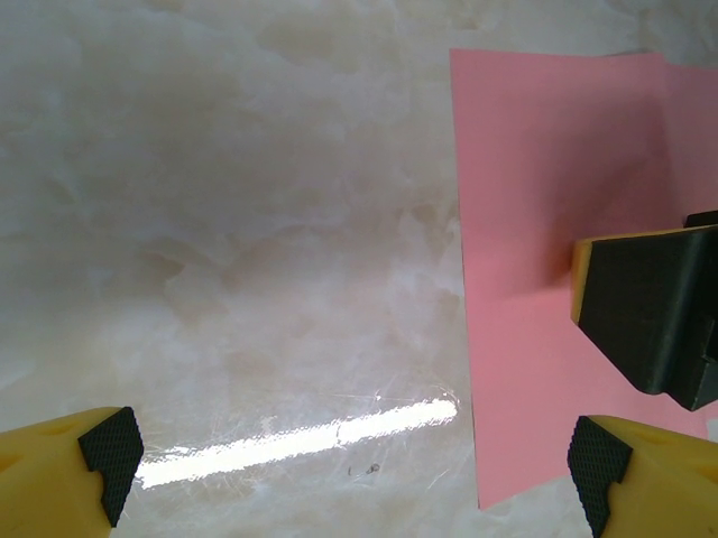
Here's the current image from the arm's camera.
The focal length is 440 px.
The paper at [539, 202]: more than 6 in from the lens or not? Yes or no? yes
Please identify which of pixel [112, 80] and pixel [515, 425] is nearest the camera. pixel [112, 80]
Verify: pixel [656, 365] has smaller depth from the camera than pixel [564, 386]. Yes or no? yes
